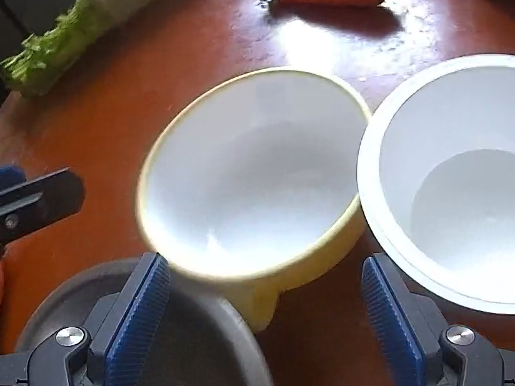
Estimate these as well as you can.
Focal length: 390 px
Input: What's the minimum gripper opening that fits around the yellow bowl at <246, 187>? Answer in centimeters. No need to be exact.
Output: Around 11cm across.
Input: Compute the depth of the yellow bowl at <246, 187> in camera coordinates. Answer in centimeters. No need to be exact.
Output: Close to 20cm.
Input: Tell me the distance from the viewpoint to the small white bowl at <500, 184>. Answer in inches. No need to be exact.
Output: The small white bowl at <500, 184> sits about 6in away.
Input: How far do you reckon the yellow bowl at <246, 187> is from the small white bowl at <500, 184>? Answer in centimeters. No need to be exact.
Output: They're about 13cm apart.
